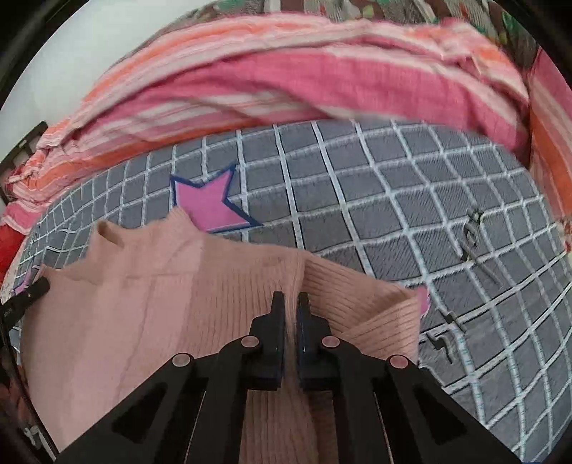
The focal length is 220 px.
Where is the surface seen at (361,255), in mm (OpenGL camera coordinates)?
(50, -8, -148)

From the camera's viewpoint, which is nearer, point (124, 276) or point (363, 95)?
point (124, 276)

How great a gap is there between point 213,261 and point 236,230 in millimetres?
41

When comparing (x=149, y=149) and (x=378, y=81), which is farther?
(x=149, y=149)

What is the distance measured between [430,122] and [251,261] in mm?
258

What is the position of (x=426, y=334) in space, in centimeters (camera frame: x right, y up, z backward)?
(7.9, -5.3, -10.3)

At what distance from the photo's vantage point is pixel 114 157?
0.275m

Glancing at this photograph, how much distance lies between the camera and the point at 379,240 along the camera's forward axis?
154 millimetres

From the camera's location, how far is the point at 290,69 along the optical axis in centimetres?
19.2

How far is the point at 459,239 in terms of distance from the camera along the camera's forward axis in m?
0.143

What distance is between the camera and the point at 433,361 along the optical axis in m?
0.090

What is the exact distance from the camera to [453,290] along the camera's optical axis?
4.72 inches

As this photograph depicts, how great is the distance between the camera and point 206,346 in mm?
110

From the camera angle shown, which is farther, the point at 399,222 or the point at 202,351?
the point at 399,222

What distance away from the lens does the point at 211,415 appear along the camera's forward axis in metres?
0.044

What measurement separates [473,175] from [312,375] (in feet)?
0.770

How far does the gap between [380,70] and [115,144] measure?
40.9cm

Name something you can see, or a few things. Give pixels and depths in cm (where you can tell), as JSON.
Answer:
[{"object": "sweater", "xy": [143, 303], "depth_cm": 13.4}, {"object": "folded-in sleeve", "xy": [375, 314]}]
